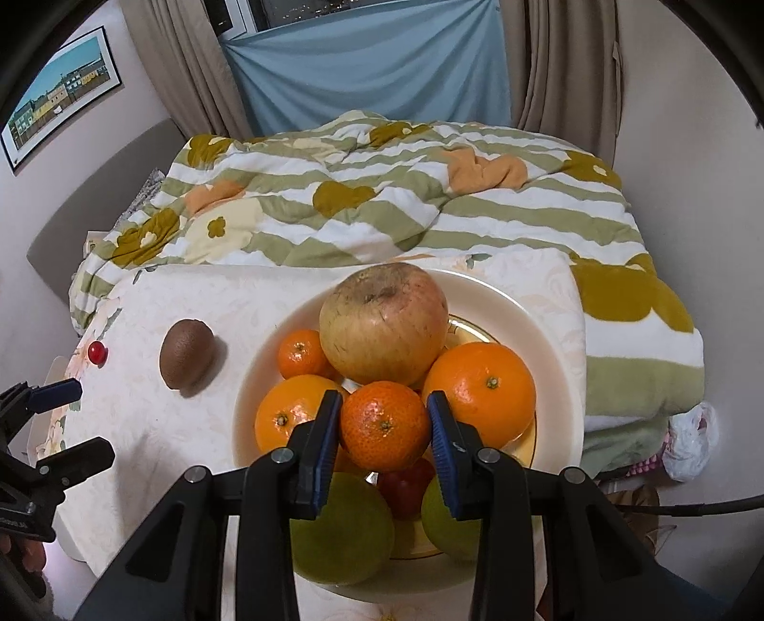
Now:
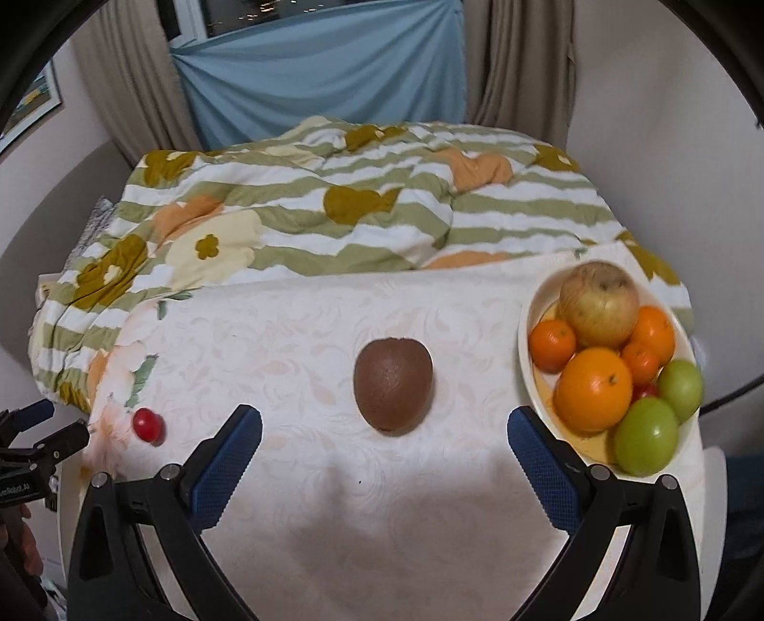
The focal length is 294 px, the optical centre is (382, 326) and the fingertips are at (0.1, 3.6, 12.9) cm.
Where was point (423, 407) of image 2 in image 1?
[204, 381]
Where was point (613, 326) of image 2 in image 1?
[355, 351]
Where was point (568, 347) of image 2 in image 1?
[299, 364]
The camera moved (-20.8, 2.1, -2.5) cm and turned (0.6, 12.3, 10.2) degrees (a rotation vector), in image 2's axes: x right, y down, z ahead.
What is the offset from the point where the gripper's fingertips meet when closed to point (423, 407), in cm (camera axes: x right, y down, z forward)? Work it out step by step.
Match in image 1: (204, 381)
Lens distortion: too large to triangulate
Estimated depth ≈ 18.3 cm
Right of the camera ≈ 2.6 cm
Down from the camera ≈ 5.2 cm
Offset = (right, down, depth) - fingertips = (2.6, 5.2, 18.3) - (0.1, 3.6, 12.9) = (2.5, 1.6, 5.4) cm
Between the fingers? no
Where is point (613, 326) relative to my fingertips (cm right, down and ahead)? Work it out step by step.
Match in image 1: (355, 351)
Lens distortion: too large to triangulate
Estimated depth ≈ 15.9 cm
Right of the camera ≈ 16.2 cm
Down from the camera ≈ 0.0 cm
Offset = (right, down, depth) - fingertips = (16.2, 0.0, 15.9) - (0.1, 3.6, 12.9) = (16.1, -3.6, 3.0) cm
Between the fingers? no
